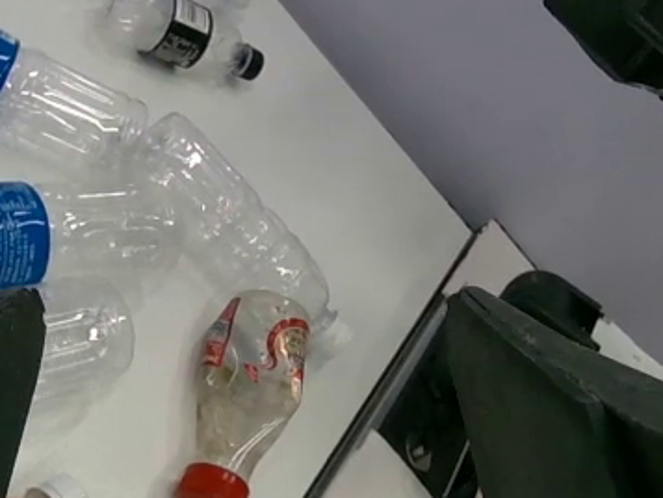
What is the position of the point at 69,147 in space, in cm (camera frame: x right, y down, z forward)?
(-18.0, -6.9, 48.3)

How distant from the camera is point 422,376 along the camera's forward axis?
2.070 ft

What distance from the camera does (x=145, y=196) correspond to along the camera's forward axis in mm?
522

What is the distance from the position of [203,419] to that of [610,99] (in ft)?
1.824

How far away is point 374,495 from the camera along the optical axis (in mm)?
539

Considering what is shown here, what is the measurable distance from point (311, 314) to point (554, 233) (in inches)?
17.58

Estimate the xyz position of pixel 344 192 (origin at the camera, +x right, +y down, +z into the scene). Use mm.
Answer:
(12, -55, 710)

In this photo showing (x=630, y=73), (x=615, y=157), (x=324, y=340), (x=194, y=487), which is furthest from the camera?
(x=615, y=157)

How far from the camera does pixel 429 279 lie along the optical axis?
2.413ft

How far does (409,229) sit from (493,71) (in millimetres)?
207

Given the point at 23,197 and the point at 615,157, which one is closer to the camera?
the point at 23,197

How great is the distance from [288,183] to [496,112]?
297mm

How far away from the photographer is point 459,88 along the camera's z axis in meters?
0.830

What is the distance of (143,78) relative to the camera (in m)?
0.588

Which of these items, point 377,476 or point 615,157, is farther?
point 615,157

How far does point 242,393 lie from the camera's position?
1.515 ft

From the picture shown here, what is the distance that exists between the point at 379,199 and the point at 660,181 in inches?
11.76

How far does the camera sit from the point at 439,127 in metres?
0.860

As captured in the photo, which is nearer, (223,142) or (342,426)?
(342,426)

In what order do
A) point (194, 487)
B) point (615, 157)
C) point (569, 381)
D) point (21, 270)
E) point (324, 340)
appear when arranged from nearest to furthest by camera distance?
point (569, 381) → point (21, 270) → point (194, 487) → point (324, 340) → point (615, 157)

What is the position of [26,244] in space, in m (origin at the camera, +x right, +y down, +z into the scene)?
(-0.160, -0.002, 0.370)

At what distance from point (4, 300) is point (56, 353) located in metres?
0.308

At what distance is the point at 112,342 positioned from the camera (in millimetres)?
444
